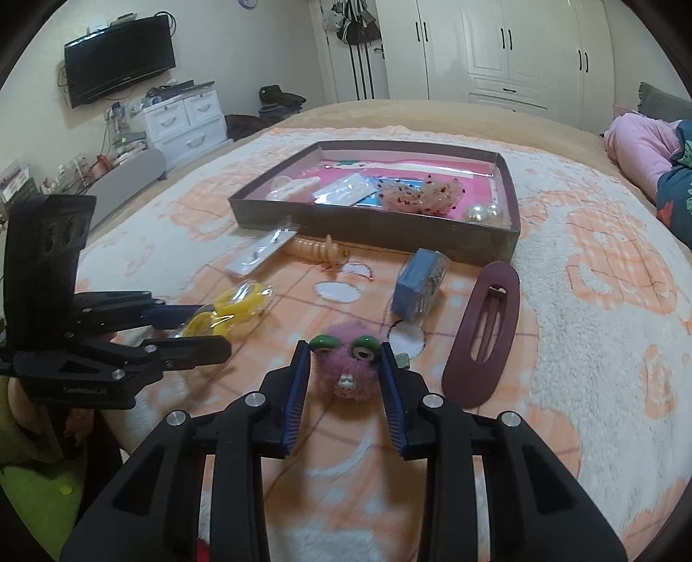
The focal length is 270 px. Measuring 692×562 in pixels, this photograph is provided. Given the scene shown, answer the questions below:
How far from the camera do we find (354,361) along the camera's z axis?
0.111m

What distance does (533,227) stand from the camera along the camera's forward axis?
0.729ft

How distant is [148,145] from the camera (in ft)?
3.379

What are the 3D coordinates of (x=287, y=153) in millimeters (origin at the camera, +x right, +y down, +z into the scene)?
(-118, -277, 507)

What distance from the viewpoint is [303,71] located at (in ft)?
7.540

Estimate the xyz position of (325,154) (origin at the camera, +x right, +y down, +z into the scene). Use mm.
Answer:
(-31, -227, 423)

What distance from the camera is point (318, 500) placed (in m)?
0.091

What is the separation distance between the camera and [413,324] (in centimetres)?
16.7

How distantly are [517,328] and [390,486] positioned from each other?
125mm

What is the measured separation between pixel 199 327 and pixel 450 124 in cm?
79.8

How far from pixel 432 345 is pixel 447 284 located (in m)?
0.060

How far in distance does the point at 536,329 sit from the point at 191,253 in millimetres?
334

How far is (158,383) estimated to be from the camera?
14.8 centimetres

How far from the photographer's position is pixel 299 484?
0.098 m

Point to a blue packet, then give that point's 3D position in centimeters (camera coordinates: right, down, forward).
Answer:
(418,281), at (4.4, -0.2, 15.3)

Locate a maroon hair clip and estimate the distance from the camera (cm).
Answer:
[480, 342], 13.4 cm

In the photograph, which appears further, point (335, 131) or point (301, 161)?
point (335, 131)

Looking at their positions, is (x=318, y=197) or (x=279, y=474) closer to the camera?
(x=279, y=474)

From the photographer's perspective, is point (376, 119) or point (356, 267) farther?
point (376, 119)
